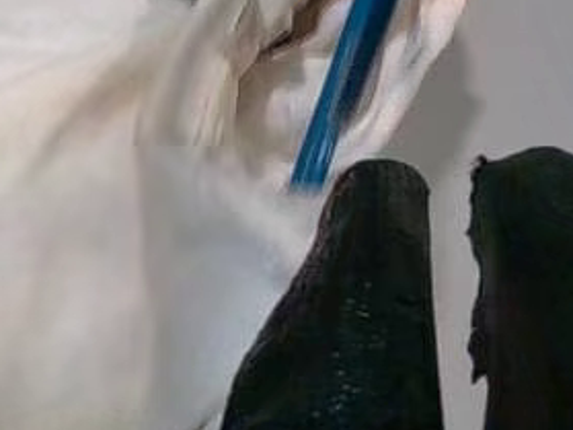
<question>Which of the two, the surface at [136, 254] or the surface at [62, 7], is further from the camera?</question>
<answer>The surface at [62, 7].</answer>
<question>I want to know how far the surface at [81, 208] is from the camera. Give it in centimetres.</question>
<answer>26.8 centimetres.</answer>
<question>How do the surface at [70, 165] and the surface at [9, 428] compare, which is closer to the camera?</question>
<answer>The surface at [9, 428].</answer>
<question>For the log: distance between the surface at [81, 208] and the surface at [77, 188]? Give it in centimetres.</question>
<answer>0.8 centimetres.</answer>
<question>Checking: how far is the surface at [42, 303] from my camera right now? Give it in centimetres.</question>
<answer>24.5 centimetres.</answer>
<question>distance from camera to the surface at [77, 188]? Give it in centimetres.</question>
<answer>27.2 centimetres.</answer>
